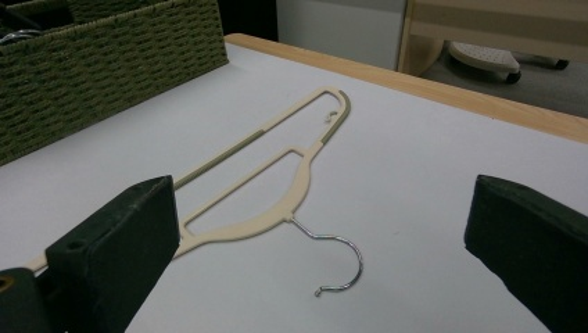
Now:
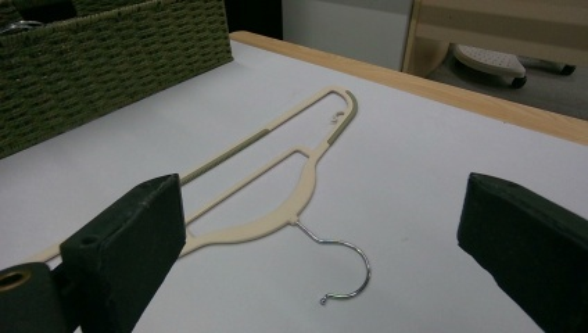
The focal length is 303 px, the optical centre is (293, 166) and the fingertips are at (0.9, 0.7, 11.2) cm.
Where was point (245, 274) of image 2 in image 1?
[243, 270]
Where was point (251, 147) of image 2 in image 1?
[247, 148]
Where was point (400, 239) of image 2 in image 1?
[392, 233]
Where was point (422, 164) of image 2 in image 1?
[414, 161]
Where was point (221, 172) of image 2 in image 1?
[218, 172]
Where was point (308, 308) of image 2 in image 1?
[303, 301]
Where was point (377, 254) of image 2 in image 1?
[371, 248]
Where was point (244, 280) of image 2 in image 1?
[242, 276]
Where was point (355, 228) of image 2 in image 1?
[349, 224]
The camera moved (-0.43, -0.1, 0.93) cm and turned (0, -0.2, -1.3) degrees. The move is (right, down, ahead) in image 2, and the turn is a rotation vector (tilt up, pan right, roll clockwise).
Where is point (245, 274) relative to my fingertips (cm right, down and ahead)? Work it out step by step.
In image 1: (243, 270)
Lens distortion: small
Corrected for the turn = (243, 270) rotated by (0, 0.2, 1.3) degrees = (242, 269)
Shift in y = 269 - 274 = -5 px, too small to triangulate
Depth by eye ≈ 22.6 cm
Right of the camera = (x - centre x) * depth / focal length = (245 - 293) * 22.6 / 303 = -3.6 cm
Down from the camera = (y - centre y) * depth / focal length = (274 - 166) * 22.6 / 303 = 8.1 cm
Offset = (right, down, depth) - fingertips = (-3.6, 8.1, 22.6) - (0.9, 0.7, 11.2) = (-4.5, 7.4, 11.4) cm
Would closing now pinch that exact spot? no
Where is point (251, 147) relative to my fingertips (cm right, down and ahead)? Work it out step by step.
In image 1: (247, 148)
Lens distortion: small
Corrected for the turn = (247, 148) rotated by (0, 0.2, 1.3) degrees = (249, 147)
Shift in x = 249 - 251 = -2 px, too small to triangulate
Depth by eye ≈ 34.2 cm
Right of the camera = (x - centre x) * depth / focal length = (251 - 293) * 34.2 / 303 = -4.7 cm
Down from the camera = (y - centre y) * depth / focal length = (147 - 166) * 34.2 / 303 = -2.1 cm
Offset = (right, down, depth) - fingertips = (-4.7, -2.1, 34.2) - (0.9, 0.7, 11.2) = (-5.6, -2.8, 23.0) cm
Would closing now pinch that exact spot? no
